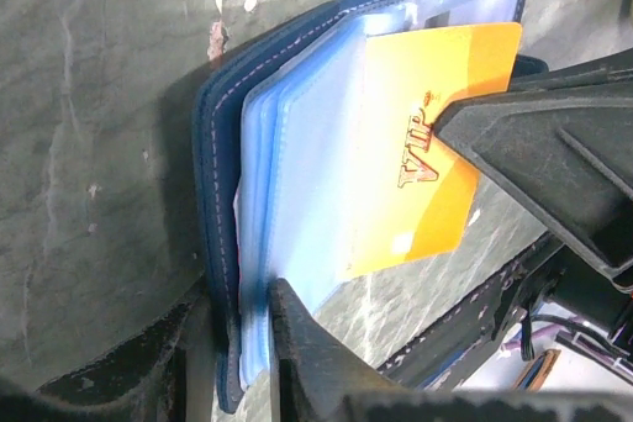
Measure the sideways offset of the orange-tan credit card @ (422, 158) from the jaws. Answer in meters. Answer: right: 0.056 m
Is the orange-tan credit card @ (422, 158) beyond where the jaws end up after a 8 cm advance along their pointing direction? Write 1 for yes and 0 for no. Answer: 0
